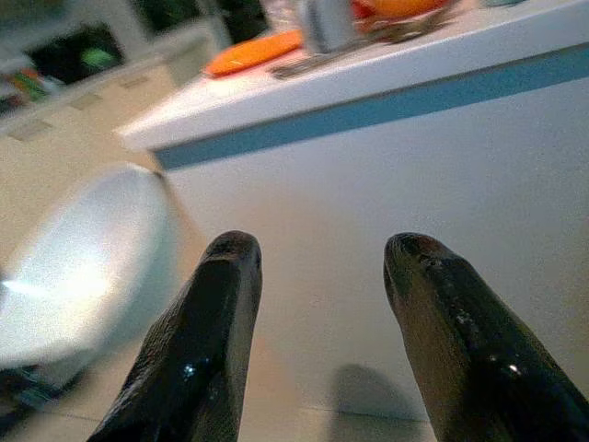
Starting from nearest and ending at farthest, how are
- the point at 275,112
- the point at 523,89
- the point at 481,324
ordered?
the point at 481,324 < the point at 523,89 < the point at 275,112

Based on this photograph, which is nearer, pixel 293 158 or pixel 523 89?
pixel 523 89

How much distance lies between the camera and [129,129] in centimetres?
51.8

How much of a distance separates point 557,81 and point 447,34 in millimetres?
114

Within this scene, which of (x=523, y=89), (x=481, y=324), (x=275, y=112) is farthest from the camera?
(x=275, y=112)

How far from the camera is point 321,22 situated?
0.481 m

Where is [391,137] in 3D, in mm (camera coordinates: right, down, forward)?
(115, -93, 436)

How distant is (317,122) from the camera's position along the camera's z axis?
0.450 meters

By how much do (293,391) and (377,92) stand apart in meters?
0.822

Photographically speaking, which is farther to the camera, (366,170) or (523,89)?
(366,170)

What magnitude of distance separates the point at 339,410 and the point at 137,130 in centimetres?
78.2

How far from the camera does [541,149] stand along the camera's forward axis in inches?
15.76

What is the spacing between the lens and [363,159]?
0.464 meters

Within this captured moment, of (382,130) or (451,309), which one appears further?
(382,130)

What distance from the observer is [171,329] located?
63 millimetres

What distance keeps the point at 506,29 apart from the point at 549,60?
5.4 centimetres

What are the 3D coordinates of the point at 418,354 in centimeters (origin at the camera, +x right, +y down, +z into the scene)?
(2.7, 3.0, 8.1)

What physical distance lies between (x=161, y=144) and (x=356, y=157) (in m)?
0.270

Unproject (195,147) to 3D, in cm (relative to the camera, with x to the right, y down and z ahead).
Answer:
(-13.9, -9.7, 52.2)

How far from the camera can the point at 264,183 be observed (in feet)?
1.740

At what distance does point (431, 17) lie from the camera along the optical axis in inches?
15.85

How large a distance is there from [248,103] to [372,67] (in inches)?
5.94

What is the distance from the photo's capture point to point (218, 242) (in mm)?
92
